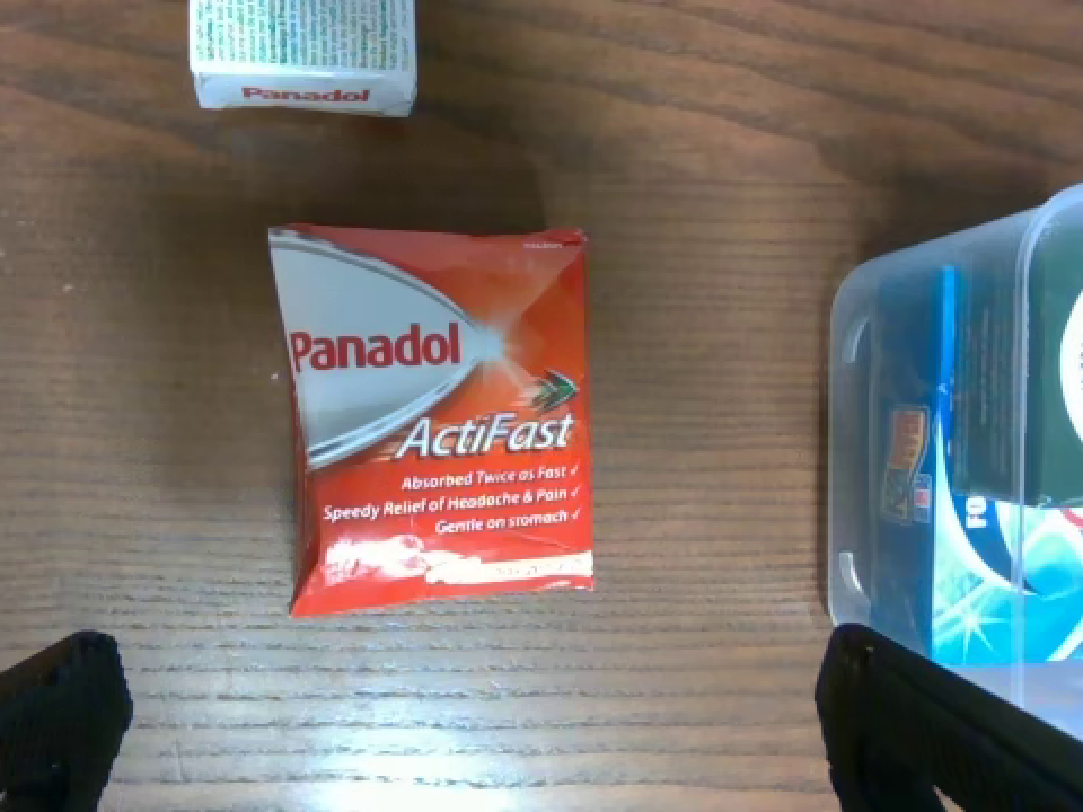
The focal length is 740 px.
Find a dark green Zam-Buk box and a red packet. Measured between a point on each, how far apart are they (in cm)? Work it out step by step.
Dark green Zam-Buk box: at (1077, 375), depth ≈ 15.6 cm
Red packet: at (432, 316), depth ≈ 15.5 cm
Gap across the image ≈ 13.9 cm
Depth gap = 15.6 − 15.5 = 0.1 cm
Total distance = √(gap across the image² + depth gap²) = √(13.9² + 0.1²) = 13.9 cm
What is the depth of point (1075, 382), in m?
0.156
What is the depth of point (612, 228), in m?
0.197
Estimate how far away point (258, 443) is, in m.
0.183
